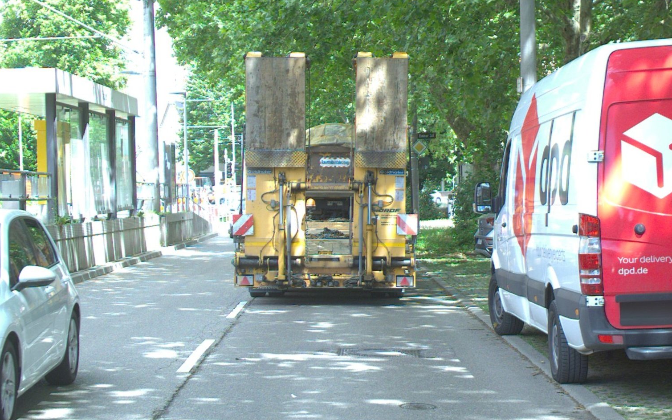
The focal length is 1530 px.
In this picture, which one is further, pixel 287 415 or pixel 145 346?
pixel 145 346

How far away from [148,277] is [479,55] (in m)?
8.38

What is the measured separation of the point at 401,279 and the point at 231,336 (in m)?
4.44

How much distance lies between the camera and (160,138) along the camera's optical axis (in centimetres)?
4200

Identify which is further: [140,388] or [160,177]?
[160,177]

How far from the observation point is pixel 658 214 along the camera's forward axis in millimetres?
10691

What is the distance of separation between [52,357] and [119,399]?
0.93 meters

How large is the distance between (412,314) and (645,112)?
9.53 meters

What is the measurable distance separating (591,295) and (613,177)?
0.87 metres

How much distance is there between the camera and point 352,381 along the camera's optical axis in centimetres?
1283

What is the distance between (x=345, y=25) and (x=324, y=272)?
10241 millimetres

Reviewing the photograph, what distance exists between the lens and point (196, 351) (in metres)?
15.2

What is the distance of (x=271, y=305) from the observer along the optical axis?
21.4 metres

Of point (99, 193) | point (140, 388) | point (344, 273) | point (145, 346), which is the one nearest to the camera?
point (140, 388)

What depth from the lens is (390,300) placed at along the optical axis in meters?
22.6

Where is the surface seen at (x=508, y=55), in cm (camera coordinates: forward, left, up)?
(2425, -274, 244)

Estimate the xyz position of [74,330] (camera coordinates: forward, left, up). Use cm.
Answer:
(1171, 200, -92)

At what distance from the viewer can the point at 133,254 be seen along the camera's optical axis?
34.3 metres

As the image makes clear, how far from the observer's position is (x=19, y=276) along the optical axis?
38.1ft

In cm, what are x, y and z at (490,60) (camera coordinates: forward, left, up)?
(2294, -232, 224)

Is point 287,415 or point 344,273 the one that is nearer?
point 287,415

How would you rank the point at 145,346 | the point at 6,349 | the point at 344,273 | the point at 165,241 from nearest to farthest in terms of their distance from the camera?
the point at 6,349 < the point at 145,346 < the point at 344,273 < the point at 165,241

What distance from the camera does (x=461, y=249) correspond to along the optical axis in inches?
1519
